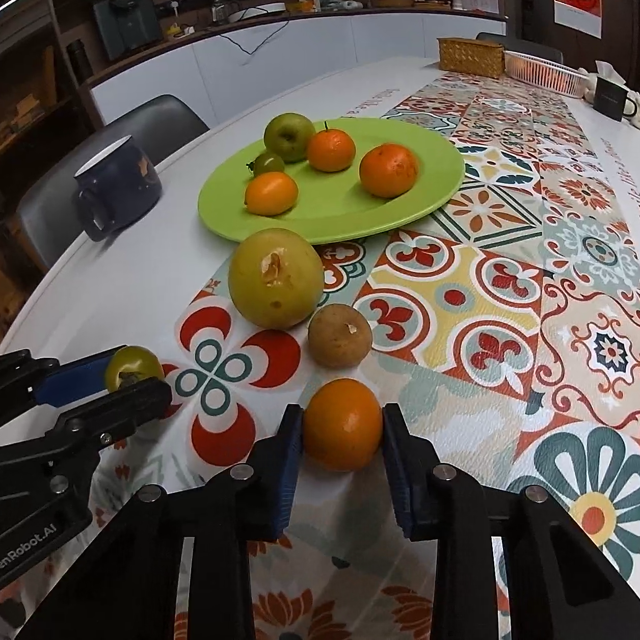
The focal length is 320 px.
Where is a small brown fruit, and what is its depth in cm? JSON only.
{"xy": [338, 328], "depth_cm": 13.2}
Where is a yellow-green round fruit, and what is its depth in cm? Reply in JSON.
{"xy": [276, 270], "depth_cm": 13.2}
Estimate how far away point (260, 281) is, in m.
0.132
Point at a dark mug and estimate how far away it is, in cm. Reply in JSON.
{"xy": [117, 183], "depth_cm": 23.3}
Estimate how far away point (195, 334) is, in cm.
17.3
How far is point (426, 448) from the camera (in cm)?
9.3
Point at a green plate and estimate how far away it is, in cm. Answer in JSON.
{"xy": [332, 211], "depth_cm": 21.3}
